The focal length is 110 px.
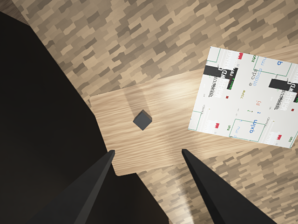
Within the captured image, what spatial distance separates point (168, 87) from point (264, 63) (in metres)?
0.236

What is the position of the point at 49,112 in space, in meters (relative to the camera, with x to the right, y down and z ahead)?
(-0.302, 0.001, 0.344)

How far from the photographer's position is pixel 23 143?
0.247 m

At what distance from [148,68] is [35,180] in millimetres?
344

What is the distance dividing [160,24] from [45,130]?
0.396 meters

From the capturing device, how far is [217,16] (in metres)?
0.252

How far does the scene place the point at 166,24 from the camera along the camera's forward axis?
25.7 cm

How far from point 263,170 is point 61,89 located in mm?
733

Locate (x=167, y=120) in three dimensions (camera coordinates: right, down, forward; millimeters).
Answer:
(51, 23, 305)

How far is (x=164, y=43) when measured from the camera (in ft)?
0.870

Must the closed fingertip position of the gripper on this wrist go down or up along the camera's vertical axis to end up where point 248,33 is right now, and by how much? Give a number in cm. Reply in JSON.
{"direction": "up", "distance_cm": 22.8}

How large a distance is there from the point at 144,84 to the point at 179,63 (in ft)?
0.329

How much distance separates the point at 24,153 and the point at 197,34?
46.2cm

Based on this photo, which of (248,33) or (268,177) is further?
(268,177)

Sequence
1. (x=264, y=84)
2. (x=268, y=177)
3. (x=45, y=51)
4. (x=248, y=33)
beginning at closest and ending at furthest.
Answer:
(x=248, y=33) < (x=264, y=84) < (x=268, y=177) < (x=45, y=51)

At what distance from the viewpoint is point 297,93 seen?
0.285m

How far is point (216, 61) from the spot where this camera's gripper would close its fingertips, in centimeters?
26.9

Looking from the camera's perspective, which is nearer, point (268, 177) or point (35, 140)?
point (35, 140)

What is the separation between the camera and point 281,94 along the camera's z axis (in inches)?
11.27

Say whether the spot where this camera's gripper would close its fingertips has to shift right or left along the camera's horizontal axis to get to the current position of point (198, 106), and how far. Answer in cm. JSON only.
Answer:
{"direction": "right", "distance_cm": 13.1}

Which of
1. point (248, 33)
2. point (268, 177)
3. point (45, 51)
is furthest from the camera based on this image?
point (45, 51)

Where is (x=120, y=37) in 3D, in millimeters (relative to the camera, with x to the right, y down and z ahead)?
(-67, -173, 264)

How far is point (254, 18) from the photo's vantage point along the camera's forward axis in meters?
0.252

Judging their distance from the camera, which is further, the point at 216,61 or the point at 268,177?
the point at 268,177

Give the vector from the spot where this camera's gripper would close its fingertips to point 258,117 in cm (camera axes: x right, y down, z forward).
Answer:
(29.0, -3.6, 15.6)

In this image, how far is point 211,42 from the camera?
26.3cm

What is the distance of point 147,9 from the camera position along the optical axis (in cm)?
25.1
